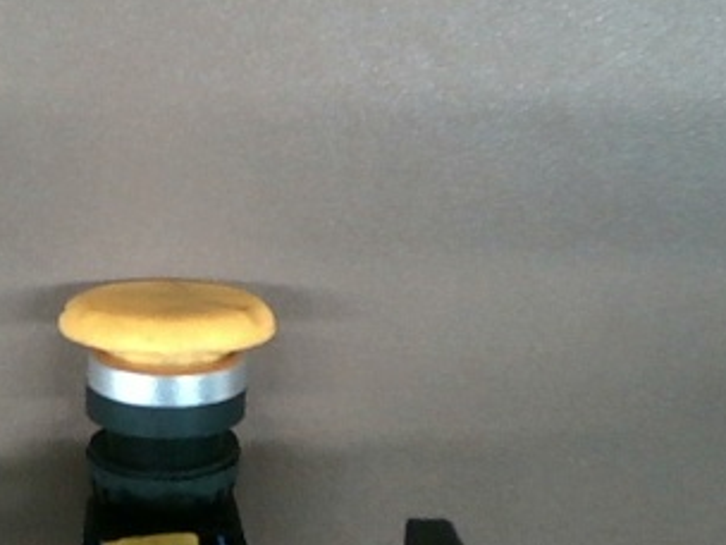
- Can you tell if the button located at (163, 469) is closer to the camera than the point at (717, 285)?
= Yes
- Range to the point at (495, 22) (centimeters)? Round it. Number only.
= 19
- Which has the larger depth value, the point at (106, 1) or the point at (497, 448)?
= point at (497, 448)
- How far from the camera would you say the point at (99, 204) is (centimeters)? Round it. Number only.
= 18
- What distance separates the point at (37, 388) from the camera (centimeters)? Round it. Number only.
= 18
